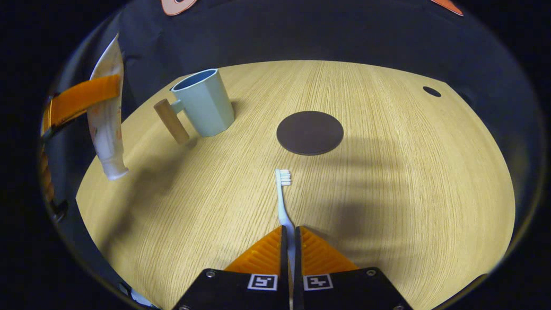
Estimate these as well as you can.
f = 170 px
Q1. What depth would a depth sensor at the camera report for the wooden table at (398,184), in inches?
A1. 5.3

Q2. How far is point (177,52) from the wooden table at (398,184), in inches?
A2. 28.3

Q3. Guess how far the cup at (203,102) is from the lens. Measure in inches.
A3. 7.5

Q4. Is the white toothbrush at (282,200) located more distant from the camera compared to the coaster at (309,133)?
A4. no

